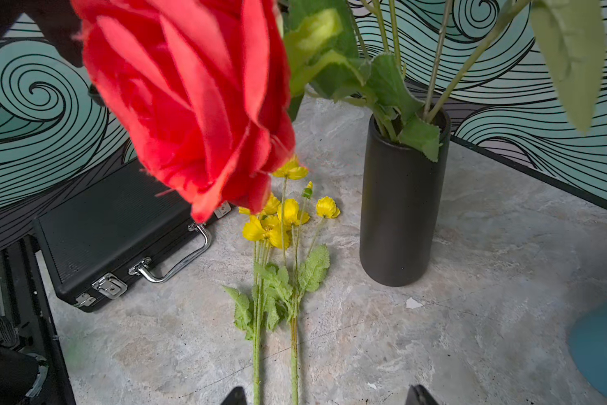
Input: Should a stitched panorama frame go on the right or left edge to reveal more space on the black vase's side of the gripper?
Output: Right.
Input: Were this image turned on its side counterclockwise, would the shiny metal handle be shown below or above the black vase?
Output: Below.
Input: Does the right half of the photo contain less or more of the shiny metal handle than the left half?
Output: Less.
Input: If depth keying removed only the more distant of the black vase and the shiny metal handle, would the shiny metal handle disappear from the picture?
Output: Yes.
